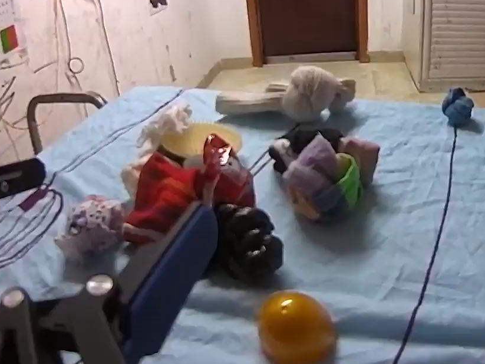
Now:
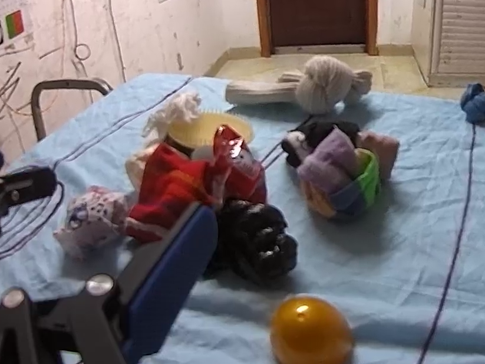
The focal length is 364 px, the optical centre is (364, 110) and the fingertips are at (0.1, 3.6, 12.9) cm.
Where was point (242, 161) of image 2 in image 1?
[230, 168]
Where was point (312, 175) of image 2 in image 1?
[296, 179]
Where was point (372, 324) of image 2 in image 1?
[353, 318]
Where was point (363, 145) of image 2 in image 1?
[345, 150]
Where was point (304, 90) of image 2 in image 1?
[290, 99]
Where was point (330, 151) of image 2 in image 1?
[313, 157]
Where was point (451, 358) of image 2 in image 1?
[429, 350]
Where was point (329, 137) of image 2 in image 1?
[312, 143]
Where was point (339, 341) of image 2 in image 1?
[322, 334]
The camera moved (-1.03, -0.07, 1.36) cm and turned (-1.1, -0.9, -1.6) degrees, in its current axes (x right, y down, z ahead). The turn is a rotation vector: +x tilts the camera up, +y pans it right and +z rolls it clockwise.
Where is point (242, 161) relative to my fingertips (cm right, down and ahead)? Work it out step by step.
Same point in image 1: (230, 168)
Lens distortion: small
With the camera's turn undone = (230, 168) rotated by (1.1, 0.9, 1.6) degrees = (235, 157)
Disparity in x = 235 − 242 = -7 px, too small to triangulate
Depth by eye ≈ 21.6 cm
Right of the camera ≈ -7.6 cm
Down from the camera ≈ 3.2 cm
From the fingertips = (right, down, depth) − fingertips = (-7.6, 3.2, 21.6) − (0.1, 3.6, 12.9) = (-7.7, -0.4, 8.7) cm
Between the fingers? no
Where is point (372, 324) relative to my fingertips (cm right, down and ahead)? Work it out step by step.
Same point in image 1: (353, 318)
Lens distortion: too large to triangulate
Depth by eye ≈ 16.4 cm
Right of the camera ≈ 0.4 cm
Down from the camera ≈ 11.0 cm
From the fingertips = (right, down, depth) − fingertips = (0.4, 11.0, 16.4) − (0.1, 3.6, 12.9) = (0.3, 7.4, 3.5) cm
Between the fingers? no
